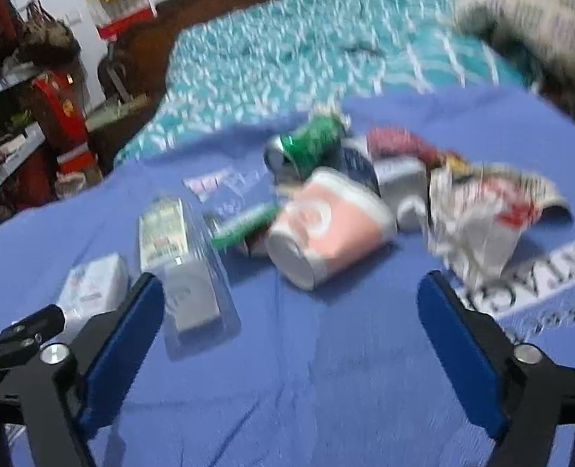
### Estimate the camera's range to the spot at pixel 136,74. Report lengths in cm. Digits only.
199

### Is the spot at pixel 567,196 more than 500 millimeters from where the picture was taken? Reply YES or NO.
NO

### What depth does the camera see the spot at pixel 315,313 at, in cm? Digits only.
27

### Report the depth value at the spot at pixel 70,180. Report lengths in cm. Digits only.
183

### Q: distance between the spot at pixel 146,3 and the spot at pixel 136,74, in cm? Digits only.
45

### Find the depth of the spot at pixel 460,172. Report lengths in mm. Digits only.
257

